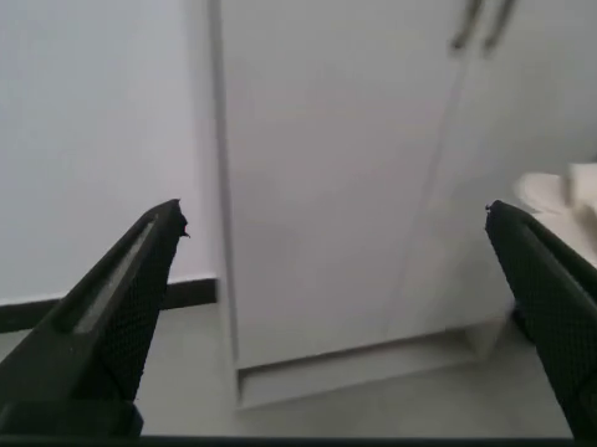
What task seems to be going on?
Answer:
The open gripper seems to be facing or approaching a closed cabinet, though the exact task isn't clear.
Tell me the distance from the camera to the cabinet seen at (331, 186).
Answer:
38.1 cm.
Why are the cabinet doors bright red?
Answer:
They aren't red; they're whitish grey.
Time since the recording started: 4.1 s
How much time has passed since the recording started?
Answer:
4.1 s have passed since the recording started.
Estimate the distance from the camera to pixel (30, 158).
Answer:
51.7 cm.
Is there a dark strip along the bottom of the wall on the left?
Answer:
Yes, a dark strip runs along the bottom of the wall on the left.
